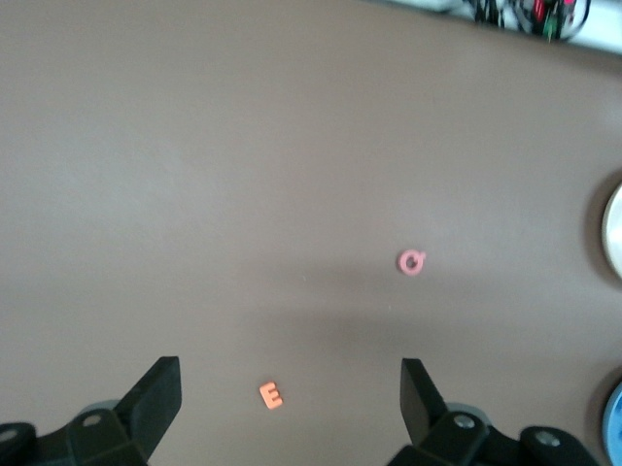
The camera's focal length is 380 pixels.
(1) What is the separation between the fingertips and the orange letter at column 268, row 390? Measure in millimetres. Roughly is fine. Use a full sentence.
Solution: The fingertips are 365mm from the orange letter at column 268, row 390.
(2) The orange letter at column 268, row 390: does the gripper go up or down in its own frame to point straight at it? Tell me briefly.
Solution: You'd move down.
